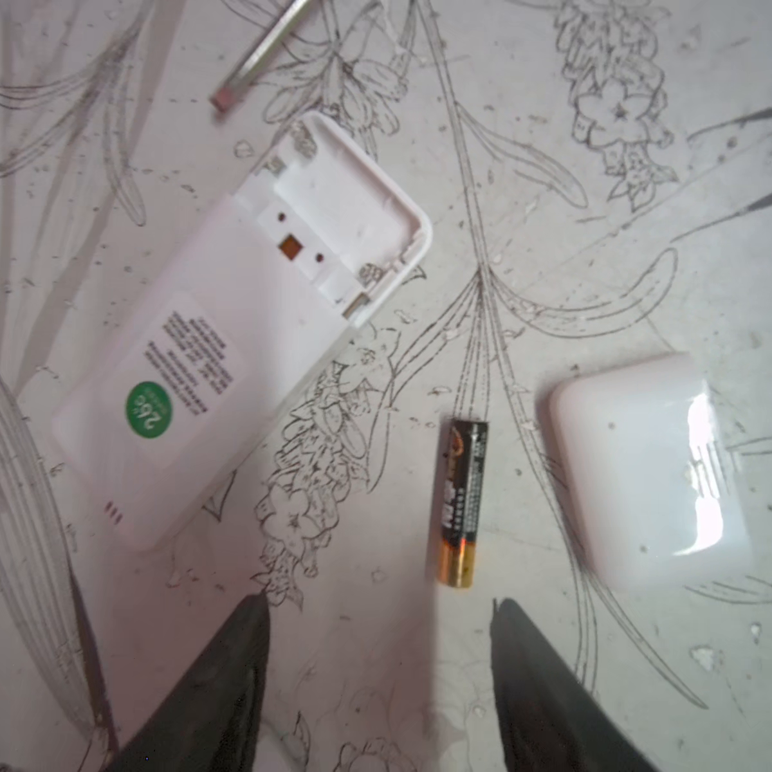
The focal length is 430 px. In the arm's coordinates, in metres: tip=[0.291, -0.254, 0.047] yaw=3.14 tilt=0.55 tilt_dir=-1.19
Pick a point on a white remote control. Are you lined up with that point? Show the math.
White remote control: pixel (213, 374)
Going straight down, the gripper lands at: (401, 561)
Error right in the picture ≈ -0.050 m
Error up in the picture ≈ 0.053 m
Picture right, in the arm's axes = (cos(yaw), sin(yaw)) = (cos(3.14), sin(3.14)) = (-1.000, 0.002)
Picture up, in the arm's axes = (-sin(yaw), cos(yaw)) = (-0.002, -1.000)
Move = error right * picture right + error up * picture up = -0.050 * (-1.000, 0.002) + 0.053 * (-0.002, -1.000) = (0.050, -0.053) m
Target = tip + move = (0.291, -0.254) + (0.050, -0.053) = (0.341, -0.307) m
Distance to move = sqrt(0.050^2 + (-0.053)^2) = 0.073 m
Lined up (within 0.02 m)? 0.073 >= 0.02, so no
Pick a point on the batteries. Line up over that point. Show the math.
Batteries: pixel (464, 500)
Going straight down, the gripper lands at: (401, 561)
Error right in the picture ≈ 0.019 m
Error up in the picture ≈ 0.020 m
Picture right, in the arm's axes = (cos(yaw), sin(yaw)) = (cos(3.14), sin(3.14)) = (-1.000, 0.002)
Picture up, in the arm's axes = (-sin(yaw), cos(yaw)) = (-0.002, -1.000)
Move = error right * picture right + error up * picture up = 0.019 * (-1.000, 0.002) + 0.020 * (-0.002, -1.000) = (-0.019, -0.020) m
Target = tip + move = (0.291, -0.254) + (-0.019, -0.020) = (0.272, -0.274) m
Distance to move = sqrt((-0.019)^2 + (-0.020)^2) = 0.028 m
Already lined up (within 0.02 m)? 0.028 >= 0.02, so no
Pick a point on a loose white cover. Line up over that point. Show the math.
Loose white cover: pixel (647, 468)
Going straight down, the gripper lands at: (401, 561)
Error right in the picture ≈ 0.064 m
Error up in the picture ≈ 0.030 m
Picture right, in the arm's axes = (cos(yaw), sin(yaw)) = (cos(3.14), sin(3.14)) = (-1.000, 0.002)
Picture up, in the arm's axes = (-sin(yaw), cos(yaw)) = (-0.002, -1.000)
Move = error right * picture right + error up * picture up = 0.064 * (-1.000, 0.002) + 0.030 * (-0.002, -1.000) = (-0.064, -0.030) m
Target = tip + move = (0.291, -0.254) + (-0.064, -0.030) = (0.227, -0.284) m
Distance to move = sqrt((-0.064)^2 + (-0.030)^2) = 0.071 m
Already lined up (within 0.02 m)? 0.071 >= 0.02, so no
